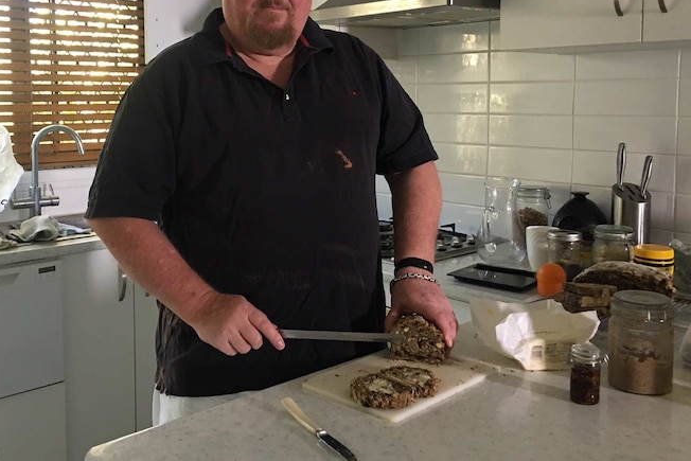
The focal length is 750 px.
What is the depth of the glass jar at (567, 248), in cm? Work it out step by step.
Edges: (566, 230), (566, 270)
True span ≈ 10.6 cm
Span in the image = 270 - 230 = 40 px
Distance = focal length · true span / span in the image = 750 · 10.6 / 40 = 198.8 cm
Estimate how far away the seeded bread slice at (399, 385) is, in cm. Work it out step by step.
Edges: (353, 399), (435, 377)
True span ≈ 12.2 cm
Span in the image = √((435 - 353)² + (399 - 377)²) = 85 px
Distance = focal length · true span / span in the image = 750 · 12.2 / 85 = 107.6 cm
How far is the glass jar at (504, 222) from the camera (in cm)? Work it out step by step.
Edges: (501, 177), (500, 266)
True span ≈ 28.3 cm
Span in the image = √((501 - 500)² + (266 - 177)²) = 89 px
Distance = focal length · true span / span in the image = 750 · 28.3 / 89 = 238.5 cm
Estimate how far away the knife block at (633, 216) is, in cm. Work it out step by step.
Edges: (635, 184), (635, 243)
True span ≈ 16.3 cm
Span in the image = 243 - 184 = 59 px
Distance = focal length · true span / span in the image = 750 · 16.3 / 59 = 207.2 cm
